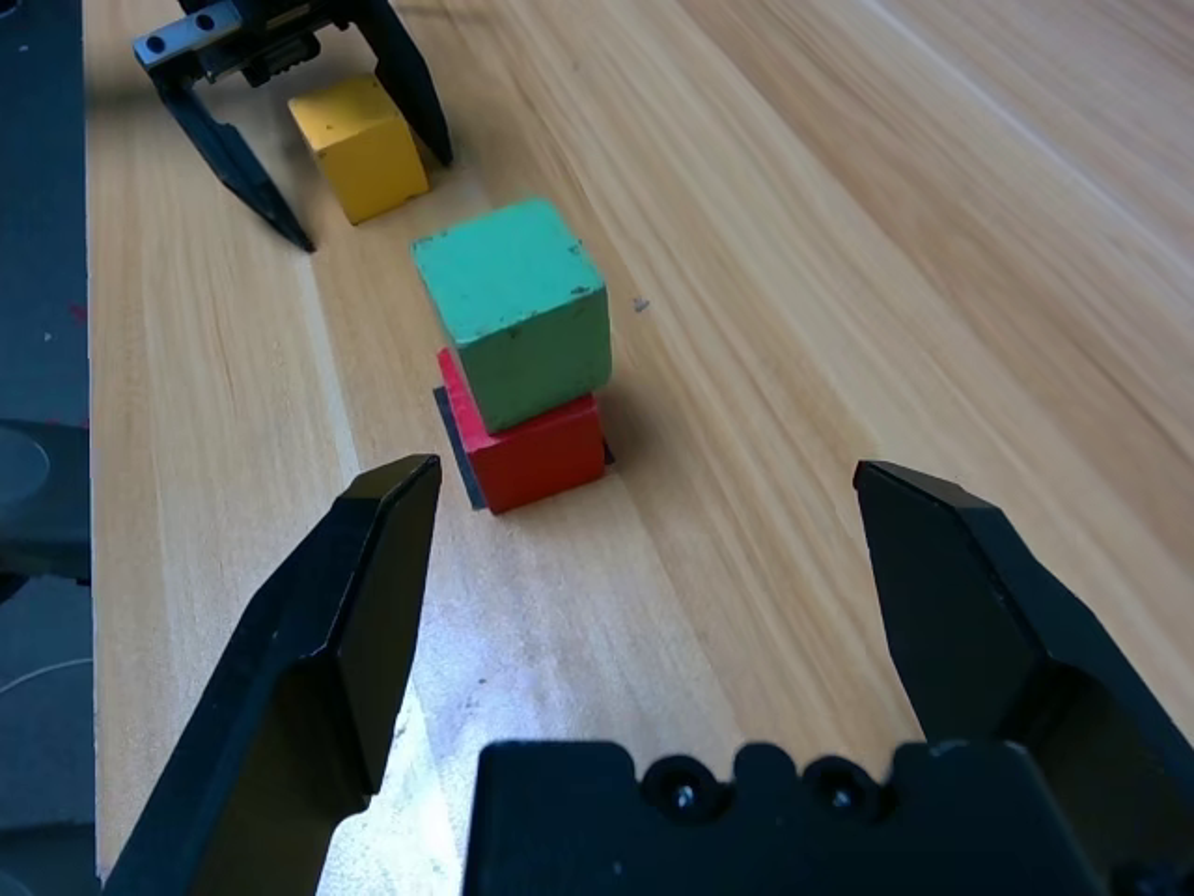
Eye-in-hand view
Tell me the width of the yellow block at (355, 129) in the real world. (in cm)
around 3.7cm
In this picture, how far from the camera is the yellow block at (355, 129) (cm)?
around 29.0cm
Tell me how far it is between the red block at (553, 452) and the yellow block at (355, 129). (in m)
around 0.167m
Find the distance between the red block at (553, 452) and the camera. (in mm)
around 221mm
